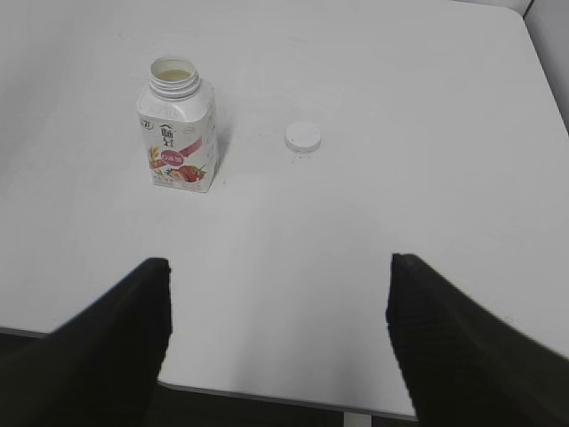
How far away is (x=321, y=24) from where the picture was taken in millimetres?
603

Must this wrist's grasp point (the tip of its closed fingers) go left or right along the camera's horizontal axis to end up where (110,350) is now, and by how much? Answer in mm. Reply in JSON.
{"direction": "left", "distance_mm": 32}

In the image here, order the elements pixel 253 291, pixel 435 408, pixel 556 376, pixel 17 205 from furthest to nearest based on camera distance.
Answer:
pixel 17 205 > pixel 253 291 > pixel 435 408 > pixel 556 376

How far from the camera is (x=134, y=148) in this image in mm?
449

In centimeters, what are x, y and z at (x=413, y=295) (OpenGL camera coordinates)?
(3.0, -2.3, -10.2)

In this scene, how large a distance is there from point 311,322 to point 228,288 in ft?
0.243

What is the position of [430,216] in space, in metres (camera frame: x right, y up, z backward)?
(0.140, -0.019, -0.425)

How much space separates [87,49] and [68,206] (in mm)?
236

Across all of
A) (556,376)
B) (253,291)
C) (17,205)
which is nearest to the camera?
(556,376)

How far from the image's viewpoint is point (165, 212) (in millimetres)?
406

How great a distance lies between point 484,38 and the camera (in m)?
0.613

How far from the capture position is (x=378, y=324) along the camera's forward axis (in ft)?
1.171

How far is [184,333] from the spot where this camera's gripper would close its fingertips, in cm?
24.7

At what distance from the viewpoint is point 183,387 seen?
319mm

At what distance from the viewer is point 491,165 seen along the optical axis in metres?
0.470

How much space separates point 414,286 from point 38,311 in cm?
33.6

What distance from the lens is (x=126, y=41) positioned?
1.805 feet

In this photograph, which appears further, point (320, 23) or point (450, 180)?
point (320, 23)

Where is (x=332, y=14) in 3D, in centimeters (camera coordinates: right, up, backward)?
(6.6, 25.8, -62.0)

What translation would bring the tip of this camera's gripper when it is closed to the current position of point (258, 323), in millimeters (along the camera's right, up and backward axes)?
(-21, -75, -229)

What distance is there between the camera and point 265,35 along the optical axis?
0.580 metres

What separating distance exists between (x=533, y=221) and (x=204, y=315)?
0.325m

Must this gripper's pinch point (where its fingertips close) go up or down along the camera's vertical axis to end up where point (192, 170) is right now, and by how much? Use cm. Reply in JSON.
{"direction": "up", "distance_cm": 5.0}

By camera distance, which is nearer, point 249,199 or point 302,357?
point 302,357

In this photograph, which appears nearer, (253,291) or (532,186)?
(253,291)

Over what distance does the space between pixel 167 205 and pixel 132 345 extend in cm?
32.9

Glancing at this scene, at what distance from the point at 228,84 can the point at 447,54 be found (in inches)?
11.59
